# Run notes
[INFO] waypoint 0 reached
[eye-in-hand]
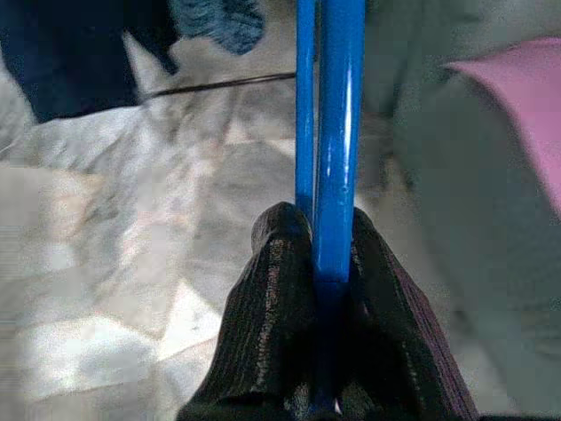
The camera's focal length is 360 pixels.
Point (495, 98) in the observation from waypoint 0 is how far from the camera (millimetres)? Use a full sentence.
The estimated depth of point (495, 98) in the observation from waypoint 0 from the camera is 529 mm.
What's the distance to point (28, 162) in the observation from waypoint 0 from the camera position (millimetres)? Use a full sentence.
Point (28, 162) in the observation from waypoint 0 lies at roughly 974 mm from the camera.
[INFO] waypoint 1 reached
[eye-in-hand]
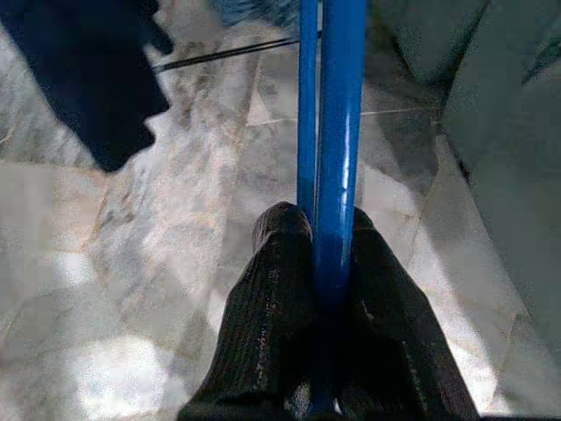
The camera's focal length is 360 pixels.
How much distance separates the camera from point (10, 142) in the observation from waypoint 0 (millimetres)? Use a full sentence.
The distance from the camera to point (10, 142) in the observation from waypoint 0 is 1008 mm.
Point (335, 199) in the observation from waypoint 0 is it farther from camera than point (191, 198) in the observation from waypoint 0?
No.
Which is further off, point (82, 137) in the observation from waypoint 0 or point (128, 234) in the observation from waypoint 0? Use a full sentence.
As for point (82, 137) in the observation from waypoint 0 and point (128, 234) in the observation from waypoint 0, the farther away is point (82, 137) in the observation from waypoint 0.
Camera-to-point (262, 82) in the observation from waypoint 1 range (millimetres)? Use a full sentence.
Seen from the camera, point (262, 82) in the observation from waypoint 1 lies at a depth of 946 mm.
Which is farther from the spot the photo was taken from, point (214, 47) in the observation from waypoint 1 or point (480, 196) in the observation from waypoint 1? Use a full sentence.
Ranking point (214, 47) in the observation from waypoint 1 and point (480, 196) in the observation from waypoint 1 by depth, the farther comes out as point (214, 47) in the observation from waypoint 1.
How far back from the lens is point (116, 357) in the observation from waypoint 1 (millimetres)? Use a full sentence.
Point (116, 357) in the observation from waypoint 1 sits 707 mm from the camera.
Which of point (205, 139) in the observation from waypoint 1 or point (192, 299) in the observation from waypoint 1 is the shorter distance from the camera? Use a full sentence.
Between point (205, 139) in the observation from waypoint 1 and point (192, 299) in the observation from waypoint 1, the one that comes first in depth is point (192, 299) in the observation from waypoint 1.
